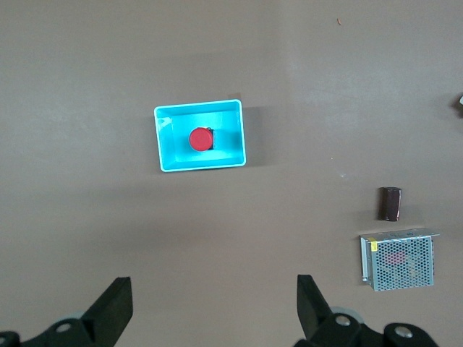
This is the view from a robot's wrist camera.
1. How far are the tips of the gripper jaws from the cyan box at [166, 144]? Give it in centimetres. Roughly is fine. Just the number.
37
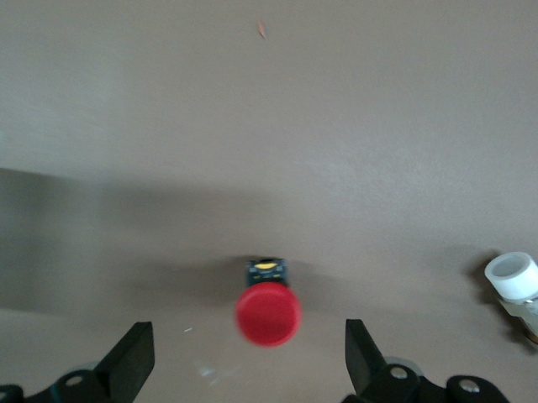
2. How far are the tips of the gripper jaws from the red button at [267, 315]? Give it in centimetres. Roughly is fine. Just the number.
3
